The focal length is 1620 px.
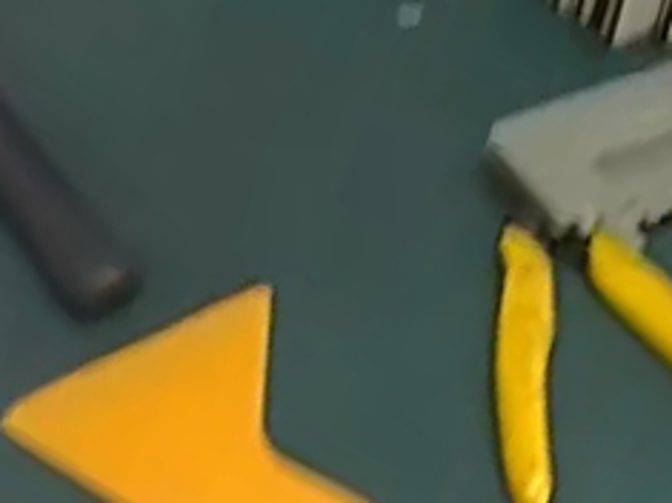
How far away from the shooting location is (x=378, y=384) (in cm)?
47.5

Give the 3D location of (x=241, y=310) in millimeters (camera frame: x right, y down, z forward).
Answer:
(-28, 18, 486)

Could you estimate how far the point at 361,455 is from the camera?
0.457m

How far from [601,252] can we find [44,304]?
0.168m

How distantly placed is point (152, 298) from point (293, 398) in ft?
0.179

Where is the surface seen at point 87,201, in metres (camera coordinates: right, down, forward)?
(-0.078, -0.016, 0.501)

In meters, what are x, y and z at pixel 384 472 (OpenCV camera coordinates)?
(0.013, 0.061, 0.455)

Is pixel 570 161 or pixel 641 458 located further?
pixel 570 161

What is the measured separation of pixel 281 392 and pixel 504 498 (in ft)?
0.225

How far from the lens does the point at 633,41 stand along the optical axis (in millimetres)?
562

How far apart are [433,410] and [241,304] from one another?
0.214 feet

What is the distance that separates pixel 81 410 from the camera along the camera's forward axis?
45.5cm

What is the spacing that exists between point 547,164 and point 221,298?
0.361ft

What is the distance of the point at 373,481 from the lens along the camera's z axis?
0.452m

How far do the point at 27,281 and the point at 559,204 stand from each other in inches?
6.43

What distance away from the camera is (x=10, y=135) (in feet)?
1.687

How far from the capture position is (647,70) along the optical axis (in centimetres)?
55.4

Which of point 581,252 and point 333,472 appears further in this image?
point 581,252

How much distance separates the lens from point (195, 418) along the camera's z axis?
17.91 inches

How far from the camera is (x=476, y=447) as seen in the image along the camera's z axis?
1.522 ft
